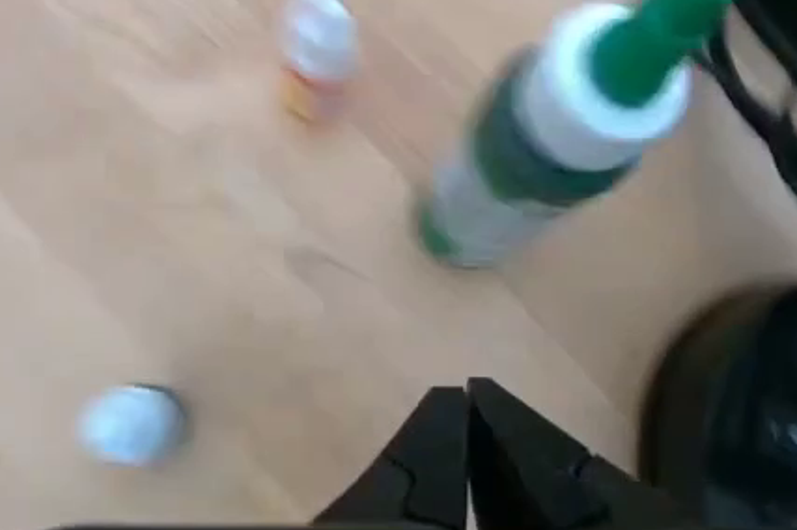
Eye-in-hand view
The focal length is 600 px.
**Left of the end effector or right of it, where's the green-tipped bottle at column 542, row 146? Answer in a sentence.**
Relative to the gripper, the green-tipped bottle at column 542, row 146 is on the right.

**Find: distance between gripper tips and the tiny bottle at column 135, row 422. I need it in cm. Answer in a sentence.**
Measured from the fingertips, the tiny bottle at column 135, row 422 is 7.3 cm away.

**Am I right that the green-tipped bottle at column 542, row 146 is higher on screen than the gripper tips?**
Yes.

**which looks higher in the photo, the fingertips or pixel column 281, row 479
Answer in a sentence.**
In the photo, the fingertips appear higher than pixel column 281, row 479.

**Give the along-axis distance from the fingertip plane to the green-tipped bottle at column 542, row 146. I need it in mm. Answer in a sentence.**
Along the gripper's pointing direction, the green-tipped bottle at column 542, row 146 lies ahead of the fingertips by 28 mm.

